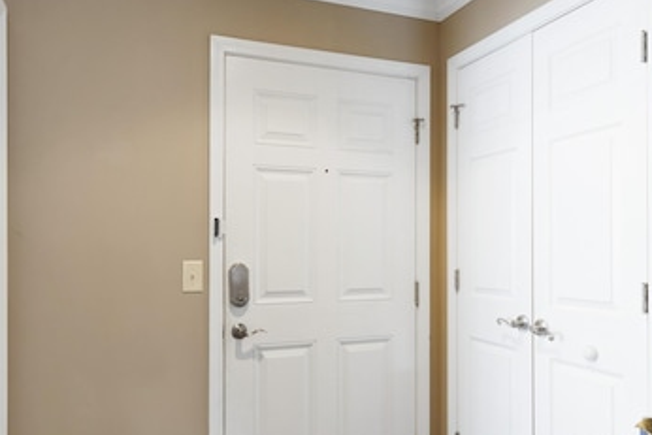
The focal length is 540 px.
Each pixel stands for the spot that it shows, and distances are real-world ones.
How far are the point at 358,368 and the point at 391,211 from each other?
73 cm

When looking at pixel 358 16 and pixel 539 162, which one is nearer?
pixel 539 162

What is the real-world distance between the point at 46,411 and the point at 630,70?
7.44 feet

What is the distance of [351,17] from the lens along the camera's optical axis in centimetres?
249

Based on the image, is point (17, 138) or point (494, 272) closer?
point (17, 138)

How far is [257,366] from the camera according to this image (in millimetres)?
2231

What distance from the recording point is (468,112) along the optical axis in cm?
247

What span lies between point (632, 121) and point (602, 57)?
0.26m

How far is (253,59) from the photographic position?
2.29 meters

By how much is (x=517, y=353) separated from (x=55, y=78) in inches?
80.3

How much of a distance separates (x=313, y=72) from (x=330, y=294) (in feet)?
3.19

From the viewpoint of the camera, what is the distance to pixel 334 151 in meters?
2.41

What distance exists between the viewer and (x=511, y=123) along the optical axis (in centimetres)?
221

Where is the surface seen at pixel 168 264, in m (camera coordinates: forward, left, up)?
(2.11, 0.62, -0.19)

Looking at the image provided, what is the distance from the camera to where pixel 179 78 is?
2169mm

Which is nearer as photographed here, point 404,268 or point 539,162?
point 539,162

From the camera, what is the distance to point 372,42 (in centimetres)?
252

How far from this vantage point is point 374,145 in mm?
2490

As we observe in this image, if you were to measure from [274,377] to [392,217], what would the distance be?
0.90m

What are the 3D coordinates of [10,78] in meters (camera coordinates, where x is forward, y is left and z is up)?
(1.93, 1.12, 0.49)

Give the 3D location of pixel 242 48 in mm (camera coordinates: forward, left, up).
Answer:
(2266, 348, 694)
